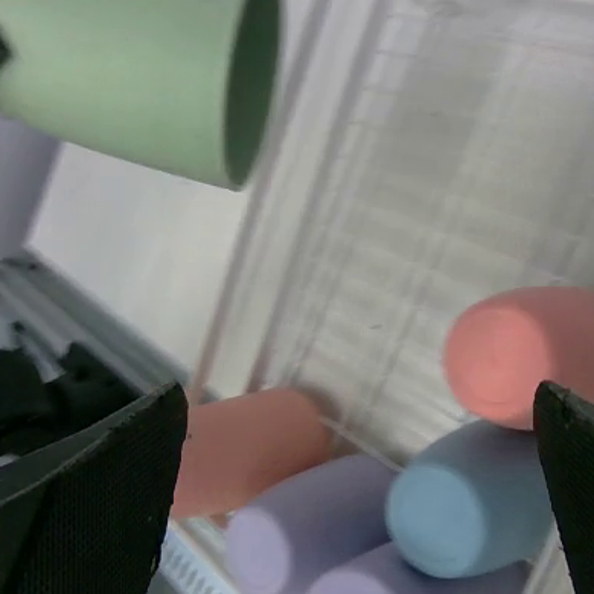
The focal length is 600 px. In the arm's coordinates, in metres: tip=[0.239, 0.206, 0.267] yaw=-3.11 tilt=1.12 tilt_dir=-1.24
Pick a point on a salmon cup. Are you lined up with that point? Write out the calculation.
Salmon cup: pixel (536, 349)
Where the gripper would land, going straight down: (508, 401)
Gap right in the image ≈ 0.014 m
Gap up in the image ≈ 0.021 m
Image right, in the arm's axes = (cos(yaw), sin(yaw)) = (cos(-3.11), sin(-3.11)) = (-1.000, -0.032)
Image up, in the arm's axes = (-sin(yaw), cos(yaw)) = (0.032, -1.000)
Move = gap right · image right + gap up · image up = 0.014 · (-1.000, -0.032) + 0.021 · (0.032, -1.000) = (-0.013, -0.021) m
Target = tip + move = (0.239, 0.206) + (-0.013, -0.021) = (0.226, 0.185) m
Length of the move = √((-0.013)² + (-0.021)²) = 0.025 m
Lined up (within 0.02 m)? 0.025 ≥ 0.02, so no
